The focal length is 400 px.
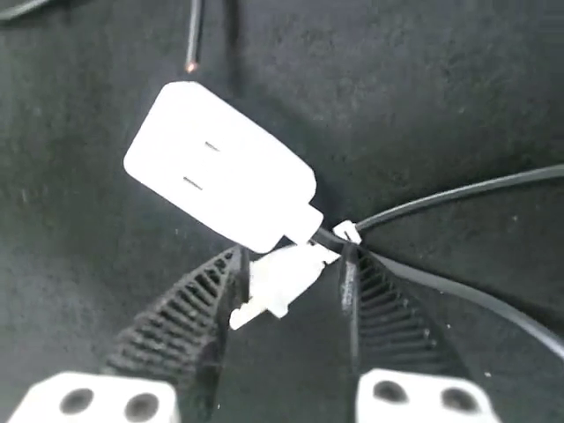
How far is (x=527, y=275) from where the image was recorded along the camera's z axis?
0.123 metres

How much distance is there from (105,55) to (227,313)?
8.4cm

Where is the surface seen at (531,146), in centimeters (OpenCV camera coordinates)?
(7.0, -1.6, 11.0)

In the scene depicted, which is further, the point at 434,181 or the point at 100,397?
the point at 434,181

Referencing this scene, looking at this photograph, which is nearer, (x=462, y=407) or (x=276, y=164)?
(x=462, y=407)

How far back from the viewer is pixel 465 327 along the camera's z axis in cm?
13.2

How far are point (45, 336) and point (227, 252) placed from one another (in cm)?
9.9

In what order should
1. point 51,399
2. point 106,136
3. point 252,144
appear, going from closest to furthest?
1. point 51,399
2. point 252,144
3. point 106,136

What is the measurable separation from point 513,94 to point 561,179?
0.092 ft

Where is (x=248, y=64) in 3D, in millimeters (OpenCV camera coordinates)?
(-8, -40, 115)

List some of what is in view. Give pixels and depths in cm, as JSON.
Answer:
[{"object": "small white two-prong plug", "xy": [274, 282], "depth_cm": 12.8}, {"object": "white block outlet socket", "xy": [221, 181], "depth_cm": 11.3}]

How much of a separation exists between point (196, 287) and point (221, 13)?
75 mm

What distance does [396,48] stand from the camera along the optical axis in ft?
0.352

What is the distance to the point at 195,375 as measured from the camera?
84 millimetres

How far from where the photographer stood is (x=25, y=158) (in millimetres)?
137

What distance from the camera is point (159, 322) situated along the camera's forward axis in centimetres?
9.5

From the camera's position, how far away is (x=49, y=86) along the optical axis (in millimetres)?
127

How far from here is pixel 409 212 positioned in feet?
0.400
